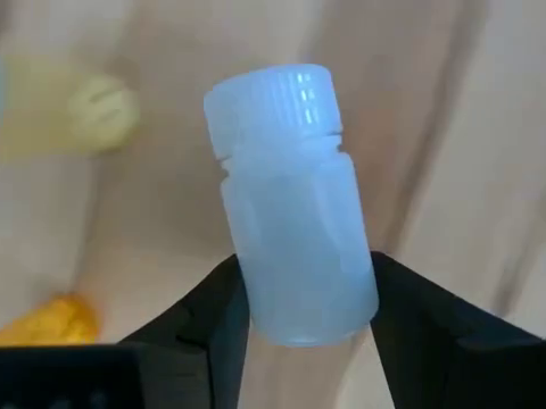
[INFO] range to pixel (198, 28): 107 millimetres
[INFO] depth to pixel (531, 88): 100 millimetres
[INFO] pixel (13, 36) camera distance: 113 millimetres
